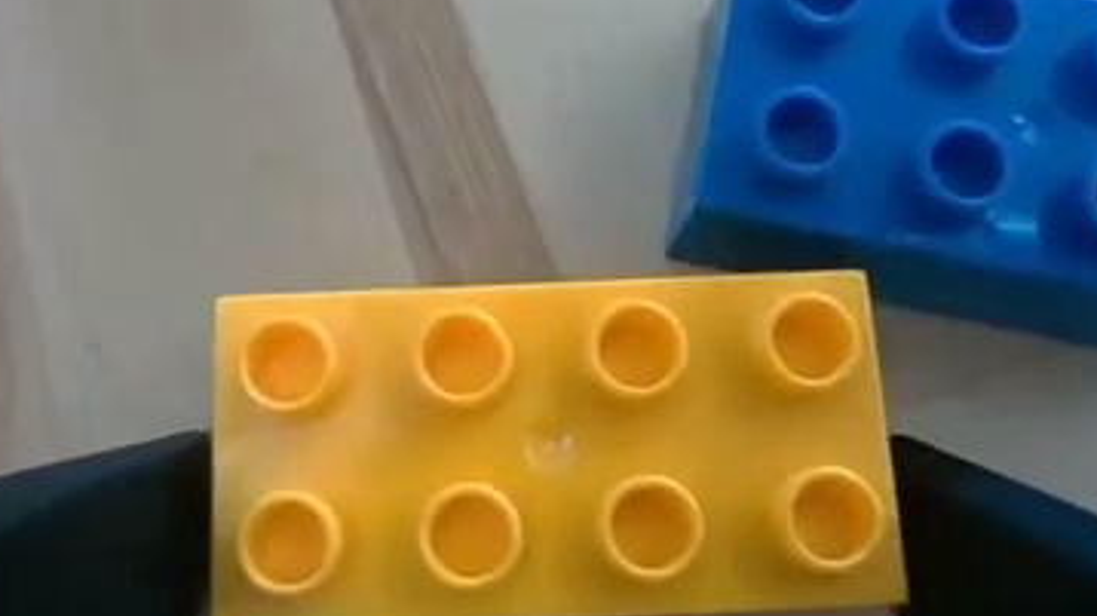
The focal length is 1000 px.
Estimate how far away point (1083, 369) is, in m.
0.109
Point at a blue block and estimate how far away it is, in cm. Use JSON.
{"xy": [1046, 151], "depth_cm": 9.6}
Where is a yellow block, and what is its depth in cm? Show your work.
Pixel: (528, 448)
Edges: (215, 466), (883, 438)
Span in pixels = √((883 − 215)² + (466 − 438)²) = 669 px
Actual span ≈ 5.9 cm
Depth = focal length × actual span ÷ span in pixels = 1000 × 5.9 ÷ 669 = 8.8 cm
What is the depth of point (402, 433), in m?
0.088
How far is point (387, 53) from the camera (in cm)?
11.8
